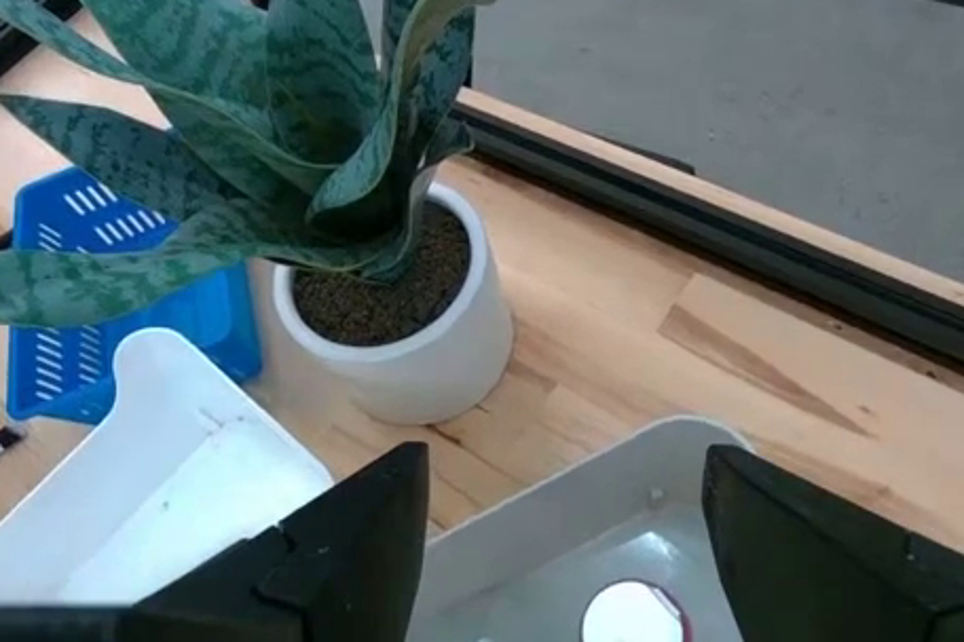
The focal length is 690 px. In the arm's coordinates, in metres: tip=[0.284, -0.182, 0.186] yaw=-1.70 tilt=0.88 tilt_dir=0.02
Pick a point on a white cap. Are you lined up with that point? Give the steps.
White cap: pixel (633, 617)
Where the gripper would land if it went straight down: (606, 585)
Gap right in the picture ≈ 0.007 m
Gap up in the picture ≈ -0.009 m
Picture right, in the arm's axes = (cos(yaw), sin(yaw)) = (cos(-1.70), sin(-1.70)) = (-0.129, -0.992)
Picture up, in the arm's axes = (-sin(yaw), cos(yaw)) = (0.992, -0.129)
Move = gap right × picture right + gap up × picture up = 0.007 × (-0.129, -0.992) + (-0.009) × (0.992, -0.129) = (-0.010, -0.006) m
New position = tip + move = (0.284, -0.182) + (-0.010, -0.006) = (0.274, -0.188) m
Distance to move = √((-0.010)² + (-0.006)²) = 0.012 m
Lined up (within 0.02 m)? 0.012 < 0.02, so yes
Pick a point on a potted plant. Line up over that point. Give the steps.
Potted plant: pixel (307, 140)
Where the gripper would land if it went straight down: (606, 585)
Gap right in the picture ≈ -0.086 m
Gap up in the picture ≈ 0.136 m
Picture right, in the arm's axes = (cos(yaw), sin(yaw)) = (cos(-1.70), sin(-1.70)) = (-0.129, -0.992)
Picture up, in the arm's axes = (-sin(yaw), cos(yaw)) = (0.992, -0.129)
Move = gap right × picture right + gap up × picture up = -0.086 × (-0.129, -0.992) + 0.136 × (0.992, -0.129) = (0.146, 0.068) m
New position = tip + move = (0.284, -0.182) + (0.146, 0.068) = (0.430, -0.114) m
Distance to move = √(0.146² + 0.068²) = 0.161 m
Already lined up (within 0.02 m)? 0.161 ≥ 0.02, so no
